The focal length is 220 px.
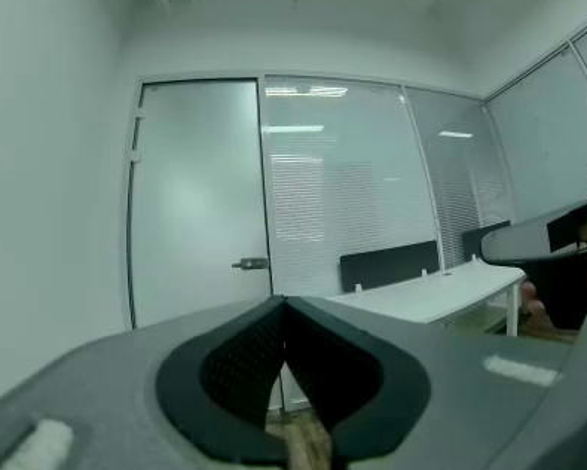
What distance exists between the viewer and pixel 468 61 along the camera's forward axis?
6.026 ft

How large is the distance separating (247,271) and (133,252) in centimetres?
69.1

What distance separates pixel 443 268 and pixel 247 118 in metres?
1.775

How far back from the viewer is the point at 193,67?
1217mm

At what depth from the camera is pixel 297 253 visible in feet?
4.509

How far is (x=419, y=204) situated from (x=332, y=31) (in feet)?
5.436

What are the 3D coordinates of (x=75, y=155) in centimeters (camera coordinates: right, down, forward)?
(-124.4, -39.2, 89.3)

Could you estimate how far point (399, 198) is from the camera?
1525mm

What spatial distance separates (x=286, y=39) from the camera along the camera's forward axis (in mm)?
1369

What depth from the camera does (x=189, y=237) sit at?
1.234 meters

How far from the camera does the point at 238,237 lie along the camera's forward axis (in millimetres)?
1298

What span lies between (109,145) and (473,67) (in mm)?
3754

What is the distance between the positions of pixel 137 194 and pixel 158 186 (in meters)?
0.141

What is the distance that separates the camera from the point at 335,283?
4.655ft

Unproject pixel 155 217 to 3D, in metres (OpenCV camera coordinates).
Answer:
(-0.813, -0.076, 1.189)

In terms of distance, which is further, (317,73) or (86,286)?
(317,73)

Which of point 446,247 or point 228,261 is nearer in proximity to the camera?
point 228,261

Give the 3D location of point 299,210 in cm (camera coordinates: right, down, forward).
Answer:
(3.8, -15.0, 137.8)

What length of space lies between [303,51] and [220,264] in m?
1.694

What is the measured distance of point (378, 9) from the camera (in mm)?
1598
